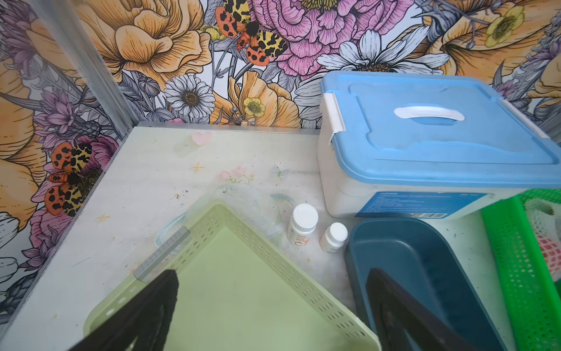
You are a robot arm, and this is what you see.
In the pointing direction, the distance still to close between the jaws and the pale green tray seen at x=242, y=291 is fourteen centimetres.
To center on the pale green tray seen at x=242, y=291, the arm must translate left.
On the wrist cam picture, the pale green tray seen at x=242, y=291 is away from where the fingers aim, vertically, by twenty-two centimetres down.
